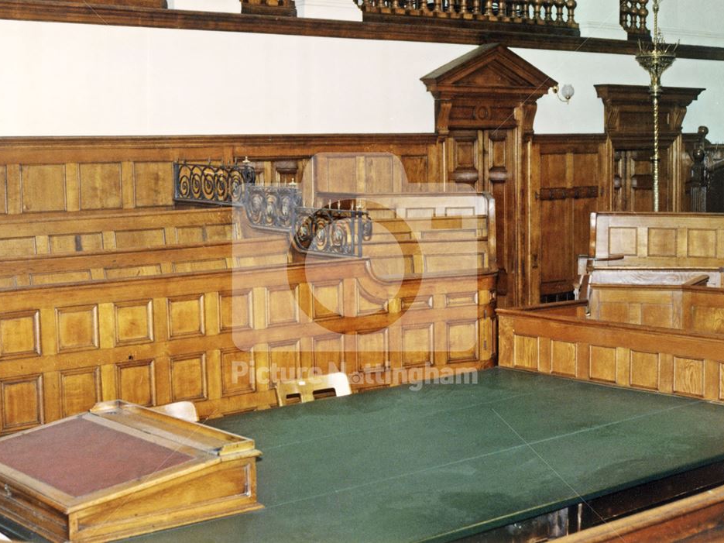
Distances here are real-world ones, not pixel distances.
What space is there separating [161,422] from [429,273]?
3.51 metres

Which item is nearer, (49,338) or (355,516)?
(355,516)

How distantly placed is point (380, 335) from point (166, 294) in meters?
1.45

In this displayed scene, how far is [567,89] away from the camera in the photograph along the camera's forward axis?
37.6 ft

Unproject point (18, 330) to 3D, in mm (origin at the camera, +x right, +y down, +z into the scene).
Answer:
(-1738, 298, 4995)

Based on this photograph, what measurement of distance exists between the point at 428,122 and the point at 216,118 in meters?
2.50

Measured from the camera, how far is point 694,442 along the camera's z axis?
340cm

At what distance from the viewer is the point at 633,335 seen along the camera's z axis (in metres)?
4.40

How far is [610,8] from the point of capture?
12.2 meters

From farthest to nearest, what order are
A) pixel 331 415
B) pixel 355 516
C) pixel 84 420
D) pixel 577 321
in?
pixel 577 321
pixel 331 415
pixel 84 420
pixel 355 516

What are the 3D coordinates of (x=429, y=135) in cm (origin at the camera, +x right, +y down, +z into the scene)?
(70, -143, 1035)

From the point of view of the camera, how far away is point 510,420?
369 centimetres

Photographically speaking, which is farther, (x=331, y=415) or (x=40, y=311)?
(x=40, y=311)

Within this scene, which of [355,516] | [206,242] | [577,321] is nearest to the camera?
[355,516]

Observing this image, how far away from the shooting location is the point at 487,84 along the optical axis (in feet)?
35.2

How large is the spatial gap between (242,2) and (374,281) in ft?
13.4

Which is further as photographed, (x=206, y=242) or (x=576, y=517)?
(x=206, y=242)

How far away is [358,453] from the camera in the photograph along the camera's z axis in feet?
10.9

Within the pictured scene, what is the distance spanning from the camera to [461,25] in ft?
35.1

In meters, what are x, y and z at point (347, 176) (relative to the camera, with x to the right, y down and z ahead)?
(-0.15, -0.93, 9.76)

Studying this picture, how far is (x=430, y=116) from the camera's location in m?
10.4

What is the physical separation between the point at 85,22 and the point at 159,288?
3.73 m

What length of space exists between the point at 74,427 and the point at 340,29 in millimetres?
7195
